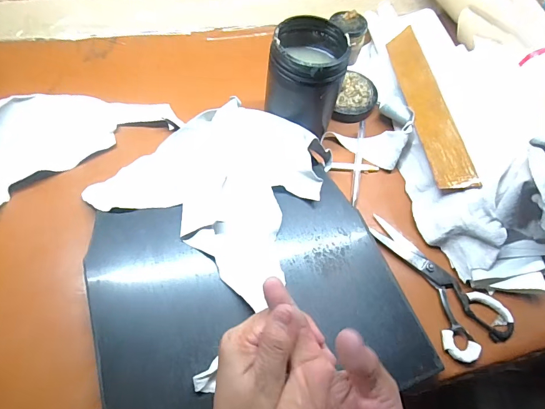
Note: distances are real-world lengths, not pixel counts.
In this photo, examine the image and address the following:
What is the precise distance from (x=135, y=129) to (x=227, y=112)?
136 mm

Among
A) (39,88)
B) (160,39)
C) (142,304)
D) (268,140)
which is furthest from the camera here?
(160,39)

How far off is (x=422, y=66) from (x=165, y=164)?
369 mm

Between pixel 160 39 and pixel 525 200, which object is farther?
pixel 160 39

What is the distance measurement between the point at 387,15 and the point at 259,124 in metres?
0.355

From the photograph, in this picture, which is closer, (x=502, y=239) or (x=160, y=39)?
(x=502, y=239)

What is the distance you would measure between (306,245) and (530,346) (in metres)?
0.276

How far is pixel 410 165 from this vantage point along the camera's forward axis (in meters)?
0.486

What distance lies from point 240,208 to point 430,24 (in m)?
0.480

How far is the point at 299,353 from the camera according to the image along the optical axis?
24.9 cm

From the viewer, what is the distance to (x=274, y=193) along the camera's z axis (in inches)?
16.77

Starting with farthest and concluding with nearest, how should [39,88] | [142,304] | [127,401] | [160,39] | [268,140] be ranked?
1. [160,39]
2. [39,88]
3. [268,140]
4. [142,304]
5. [127,401]

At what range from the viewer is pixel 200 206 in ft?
1.338

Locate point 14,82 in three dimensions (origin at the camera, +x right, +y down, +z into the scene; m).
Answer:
(-0.370, -0.176, 0.510)

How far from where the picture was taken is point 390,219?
0.458 m

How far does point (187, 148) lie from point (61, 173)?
0.520ft

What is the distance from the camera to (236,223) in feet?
1.331

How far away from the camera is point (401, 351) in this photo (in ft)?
1.194

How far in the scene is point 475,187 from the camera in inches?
16.01

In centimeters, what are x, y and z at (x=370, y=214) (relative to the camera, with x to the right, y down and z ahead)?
(12.8, 1.3, 46.4)

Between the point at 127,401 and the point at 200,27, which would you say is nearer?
the point at 127,401

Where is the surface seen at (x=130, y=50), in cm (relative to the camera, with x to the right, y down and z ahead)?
(-22.4, -24.5, 56.2)

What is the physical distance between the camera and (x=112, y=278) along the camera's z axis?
1.219 feet
